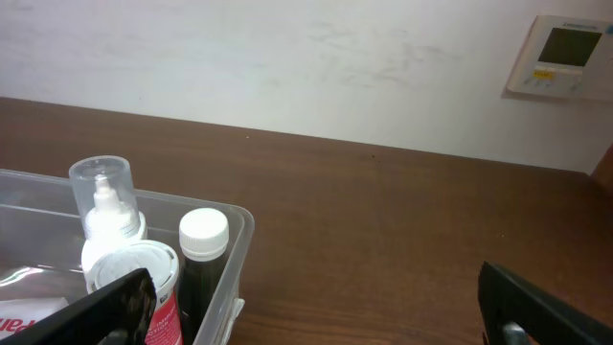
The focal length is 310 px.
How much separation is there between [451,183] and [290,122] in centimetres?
31.6

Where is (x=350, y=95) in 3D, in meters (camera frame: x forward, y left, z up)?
(0.588, -0.088, 0.144)

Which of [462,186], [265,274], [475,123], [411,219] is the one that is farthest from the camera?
[475,123]

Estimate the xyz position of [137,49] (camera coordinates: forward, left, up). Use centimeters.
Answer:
(57.0, 30.7, 22.6)

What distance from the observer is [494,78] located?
55.2 centimetres

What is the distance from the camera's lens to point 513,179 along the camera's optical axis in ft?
1.853

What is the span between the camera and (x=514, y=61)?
53.7cm

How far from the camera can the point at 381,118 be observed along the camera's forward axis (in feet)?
1.980

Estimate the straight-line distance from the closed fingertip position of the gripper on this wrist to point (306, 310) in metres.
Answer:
0.208

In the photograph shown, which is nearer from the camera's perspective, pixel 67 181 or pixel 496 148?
pixel 67 181

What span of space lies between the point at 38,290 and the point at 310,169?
1.188ft

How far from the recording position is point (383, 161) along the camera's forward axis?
0.566 m

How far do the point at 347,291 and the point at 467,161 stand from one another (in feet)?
1.432

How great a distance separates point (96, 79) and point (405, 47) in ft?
1.923

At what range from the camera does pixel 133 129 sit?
566 mm

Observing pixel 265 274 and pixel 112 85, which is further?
pixel 112 85

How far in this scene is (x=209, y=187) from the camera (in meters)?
0.435

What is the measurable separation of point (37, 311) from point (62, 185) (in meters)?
0.092

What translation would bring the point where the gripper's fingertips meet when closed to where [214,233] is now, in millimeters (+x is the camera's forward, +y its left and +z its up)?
(96, 55, -3)

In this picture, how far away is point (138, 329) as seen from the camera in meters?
0.081

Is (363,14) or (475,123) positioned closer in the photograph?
(363,14)

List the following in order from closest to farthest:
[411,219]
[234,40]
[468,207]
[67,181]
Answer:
1. [67,181]
2. [411,219]
3. [468,207]
4. [234,40]

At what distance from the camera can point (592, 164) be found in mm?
619

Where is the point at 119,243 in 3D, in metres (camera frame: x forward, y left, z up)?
(0.184, 0.110, -0.043)

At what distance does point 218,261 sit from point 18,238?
214mm

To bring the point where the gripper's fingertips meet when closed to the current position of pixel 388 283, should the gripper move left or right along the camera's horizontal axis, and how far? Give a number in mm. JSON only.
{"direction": "right", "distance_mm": 88}

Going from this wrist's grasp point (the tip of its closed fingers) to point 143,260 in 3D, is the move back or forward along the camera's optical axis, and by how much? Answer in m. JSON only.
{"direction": "forward", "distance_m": 0.049}
